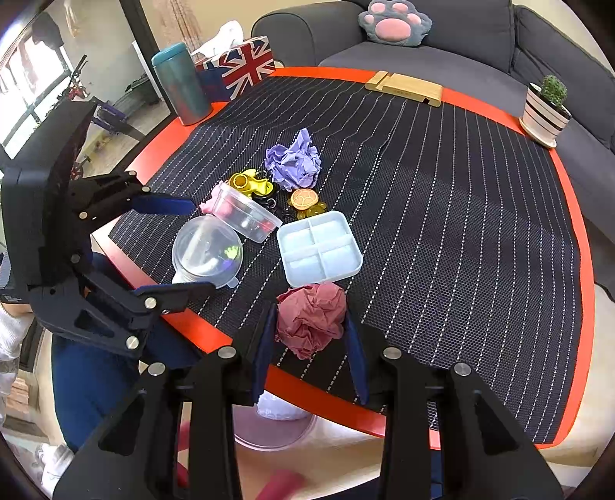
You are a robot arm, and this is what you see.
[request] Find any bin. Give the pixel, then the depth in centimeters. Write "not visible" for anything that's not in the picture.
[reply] [275, 428], 42.5 cm
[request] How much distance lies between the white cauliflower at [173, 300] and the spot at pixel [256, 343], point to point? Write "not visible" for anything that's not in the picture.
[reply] not visible
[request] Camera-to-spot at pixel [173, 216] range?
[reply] Roughly 24.1 cm
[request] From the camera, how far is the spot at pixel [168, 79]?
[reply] Roughly 26.6 cm
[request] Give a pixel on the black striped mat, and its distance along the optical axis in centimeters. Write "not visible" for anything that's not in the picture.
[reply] [443, 200], 19.8 cm
